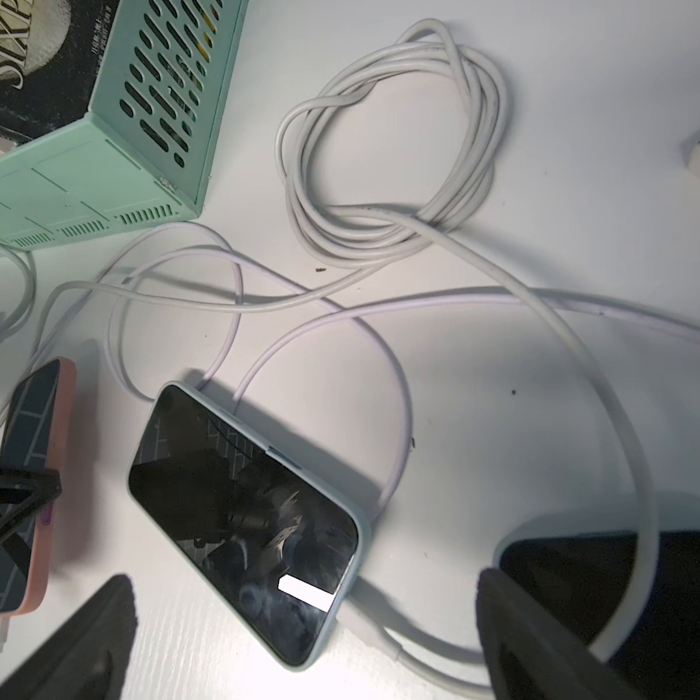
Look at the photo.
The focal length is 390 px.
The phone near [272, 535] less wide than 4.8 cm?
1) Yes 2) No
2

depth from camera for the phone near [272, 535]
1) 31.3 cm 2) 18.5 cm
2

